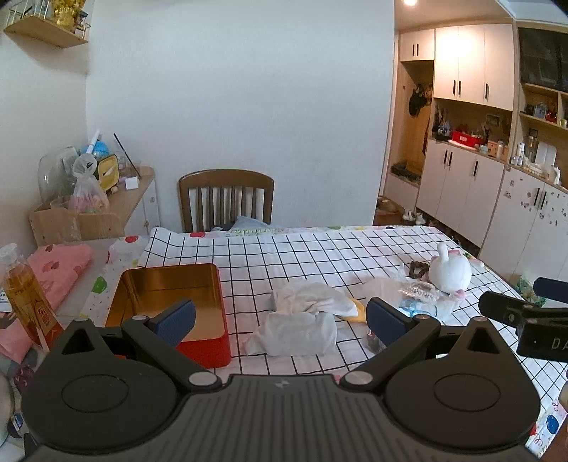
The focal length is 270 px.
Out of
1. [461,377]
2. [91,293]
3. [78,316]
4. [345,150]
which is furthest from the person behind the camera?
[345,150]

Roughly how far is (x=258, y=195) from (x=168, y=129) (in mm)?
549

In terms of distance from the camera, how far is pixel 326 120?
1297 millimetres

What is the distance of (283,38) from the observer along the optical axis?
3.413 ft

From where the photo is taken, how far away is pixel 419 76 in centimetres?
258.0

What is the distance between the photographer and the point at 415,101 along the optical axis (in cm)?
273.7

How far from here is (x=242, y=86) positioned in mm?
1112

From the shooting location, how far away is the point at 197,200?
4.139 feet

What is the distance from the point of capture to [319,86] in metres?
1.200

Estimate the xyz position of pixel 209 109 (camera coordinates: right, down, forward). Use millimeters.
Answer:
(-341, -598, 1125)

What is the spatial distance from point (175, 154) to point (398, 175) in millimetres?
2681

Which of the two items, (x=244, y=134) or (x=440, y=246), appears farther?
(x=244, y=134)

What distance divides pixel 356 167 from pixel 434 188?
59.62 inches

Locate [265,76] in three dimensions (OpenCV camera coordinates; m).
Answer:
(-0.081, -0.768, 1.116)

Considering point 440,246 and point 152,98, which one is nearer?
point 440,246

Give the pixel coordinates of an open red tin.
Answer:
(167, 302)

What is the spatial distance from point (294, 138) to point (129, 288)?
3.643ft

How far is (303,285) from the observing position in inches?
18.40
